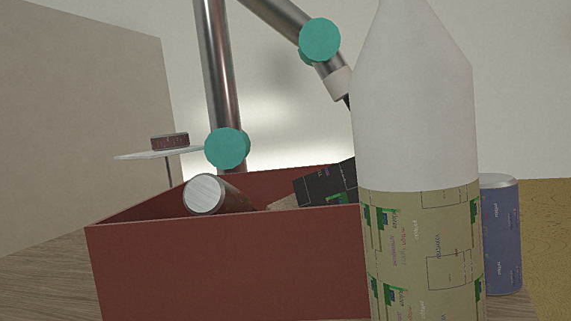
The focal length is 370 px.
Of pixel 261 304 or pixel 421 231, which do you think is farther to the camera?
pixel 261 304

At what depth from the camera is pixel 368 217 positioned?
269mm

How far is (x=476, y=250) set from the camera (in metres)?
0.251

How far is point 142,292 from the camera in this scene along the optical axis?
413mm

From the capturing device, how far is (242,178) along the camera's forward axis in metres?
0.683

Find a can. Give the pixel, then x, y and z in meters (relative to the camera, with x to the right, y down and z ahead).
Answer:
(214, 196), at (-0.084, 0.042, 0.435)

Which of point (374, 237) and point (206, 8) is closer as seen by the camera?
point (374, 237)

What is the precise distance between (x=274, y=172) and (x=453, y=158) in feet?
1.495

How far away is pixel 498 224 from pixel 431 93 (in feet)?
0.697

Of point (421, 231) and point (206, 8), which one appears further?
point (206, 8)

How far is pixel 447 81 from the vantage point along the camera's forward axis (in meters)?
0.229

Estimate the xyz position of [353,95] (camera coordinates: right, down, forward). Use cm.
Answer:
(4.9, -4.7, 26.2)

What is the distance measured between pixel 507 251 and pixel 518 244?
0.062ft

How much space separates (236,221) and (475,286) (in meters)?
0.226

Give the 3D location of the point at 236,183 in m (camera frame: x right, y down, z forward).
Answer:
(-0.092, 0.043, 0.687)

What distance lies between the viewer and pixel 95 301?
501mm

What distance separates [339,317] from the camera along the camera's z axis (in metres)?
0.378

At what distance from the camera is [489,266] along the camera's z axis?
37.2 cm
